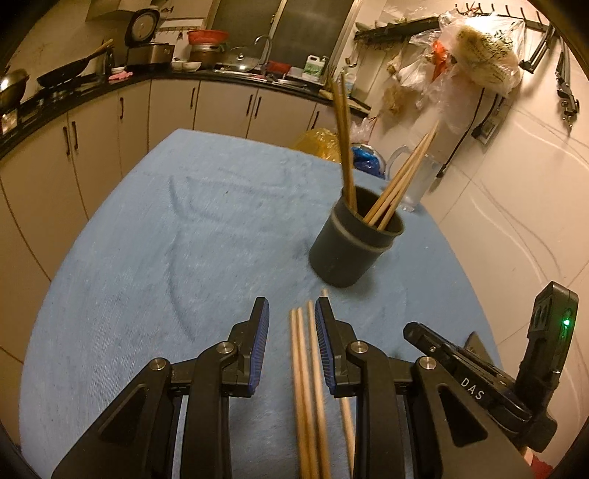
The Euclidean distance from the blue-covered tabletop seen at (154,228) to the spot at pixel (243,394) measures 0.247 m.
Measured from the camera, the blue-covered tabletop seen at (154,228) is 0.243 m away.
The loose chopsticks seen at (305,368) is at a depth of 0.186 m.
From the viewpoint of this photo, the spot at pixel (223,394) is 0.060 m away.
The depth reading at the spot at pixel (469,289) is 0.373 m.
